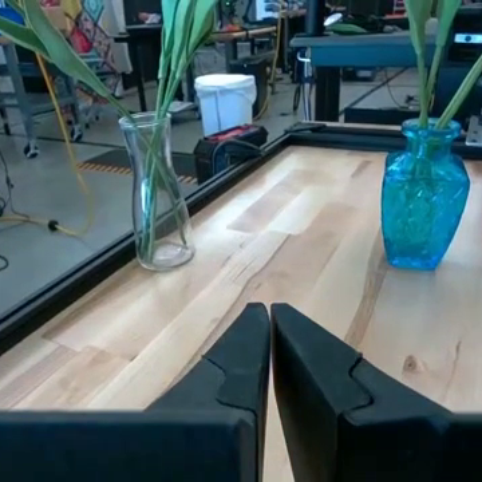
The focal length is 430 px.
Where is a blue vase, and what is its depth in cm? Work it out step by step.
Position in the image: (427, 181)
Endpoints: (382, 189), (464, 199)
Span in the image = sqrt((464 - 382)^2 + (199 - 189)^2) = 83 px
True span: about 6.5 cm
Distance = focal length * true span / span in the image = 430 * 6.5 / 83 = 33.7 cm
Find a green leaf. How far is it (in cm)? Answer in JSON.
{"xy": [14, 31], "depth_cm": 28.0}
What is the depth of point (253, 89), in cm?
317.4
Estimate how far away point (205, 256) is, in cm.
44.0
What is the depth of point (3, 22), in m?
0.28
